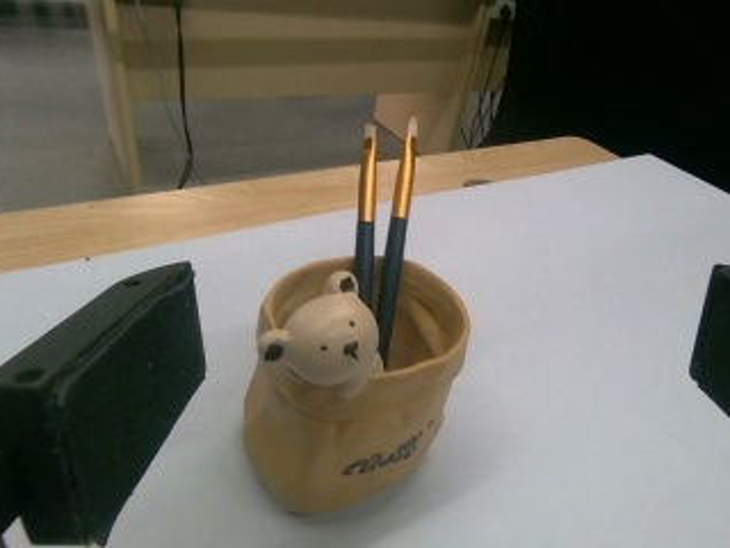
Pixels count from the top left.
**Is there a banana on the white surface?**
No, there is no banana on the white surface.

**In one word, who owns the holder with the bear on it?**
Unknown

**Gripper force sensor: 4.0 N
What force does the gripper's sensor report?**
The gripper's sensor reports a force of 4.0 N.

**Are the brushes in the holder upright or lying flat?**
Upright, leaning slightly

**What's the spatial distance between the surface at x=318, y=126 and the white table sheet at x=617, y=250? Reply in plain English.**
The Euclidean distance from the surface at x=318, y=126 to the white table sheet at x=617, y=250 measures 2.019 m.

